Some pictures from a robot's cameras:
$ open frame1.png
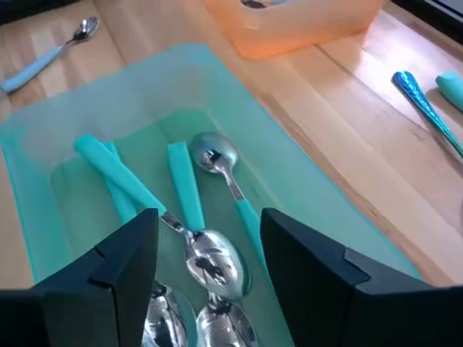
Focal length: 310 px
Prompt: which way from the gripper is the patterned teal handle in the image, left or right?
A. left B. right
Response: B. right

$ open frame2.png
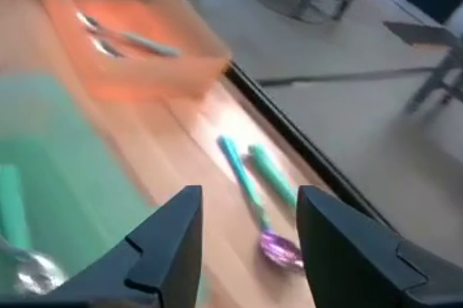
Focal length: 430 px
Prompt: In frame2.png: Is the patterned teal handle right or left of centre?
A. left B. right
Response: A. left

